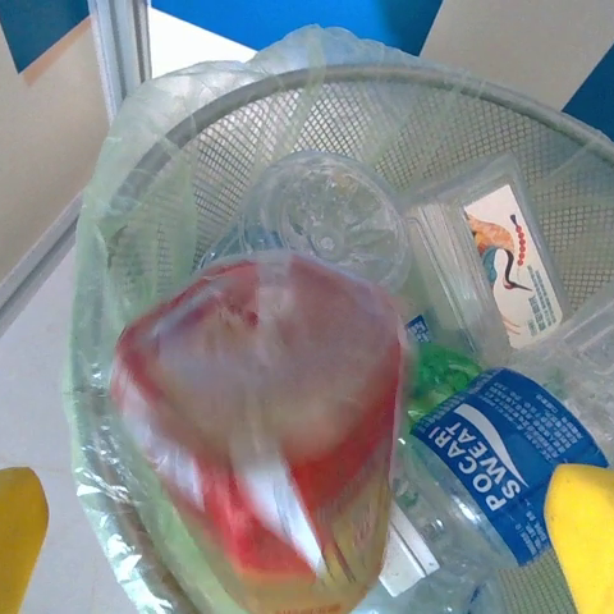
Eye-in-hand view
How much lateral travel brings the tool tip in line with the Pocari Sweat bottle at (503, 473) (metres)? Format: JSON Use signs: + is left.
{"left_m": -0.074}
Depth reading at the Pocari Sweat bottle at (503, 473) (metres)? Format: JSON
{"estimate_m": 0.176}
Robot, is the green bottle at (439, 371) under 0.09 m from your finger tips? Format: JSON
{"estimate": false}
